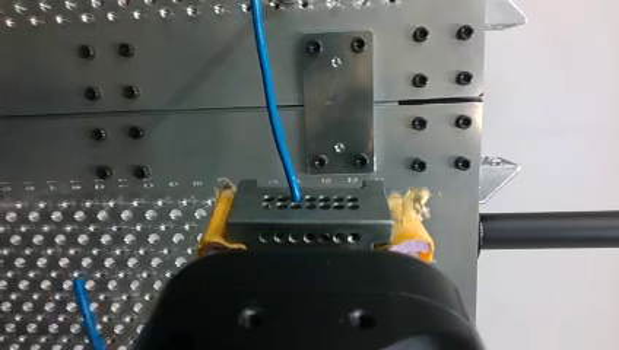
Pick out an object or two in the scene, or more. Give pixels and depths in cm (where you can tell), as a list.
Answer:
- perforated table [110, 219]: 35.6 cm
- blue cable [270, 94]
- grey connector [307, 203]

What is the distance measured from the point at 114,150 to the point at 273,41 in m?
0.151

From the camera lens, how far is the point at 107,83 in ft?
1.094

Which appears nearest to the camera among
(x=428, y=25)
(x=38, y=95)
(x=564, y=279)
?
(x=428, y=25)

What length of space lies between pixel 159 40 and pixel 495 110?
0.854 ft

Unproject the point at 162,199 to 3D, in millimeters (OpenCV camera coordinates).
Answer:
(-116, 15, 348)

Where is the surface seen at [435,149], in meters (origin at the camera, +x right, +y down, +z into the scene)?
(0.094, -0.023, 0.322)

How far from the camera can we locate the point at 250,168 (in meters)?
0.337

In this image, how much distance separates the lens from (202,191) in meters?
0.344

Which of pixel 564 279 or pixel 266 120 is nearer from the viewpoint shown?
pixel 266 120

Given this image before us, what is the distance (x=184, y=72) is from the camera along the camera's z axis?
12.86 inches

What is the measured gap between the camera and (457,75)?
0.310 m

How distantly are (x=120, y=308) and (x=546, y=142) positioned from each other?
1.235ft

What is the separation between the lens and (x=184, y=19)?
0.319 metres

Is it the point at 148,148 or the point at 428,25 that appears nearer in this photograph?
the point at 428,25

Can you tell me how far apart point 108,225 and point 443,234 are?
0.266 m

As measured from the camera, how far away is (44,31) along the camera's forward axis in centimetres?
33.0

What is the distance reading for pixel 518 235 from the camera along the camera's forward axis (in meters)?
0.357
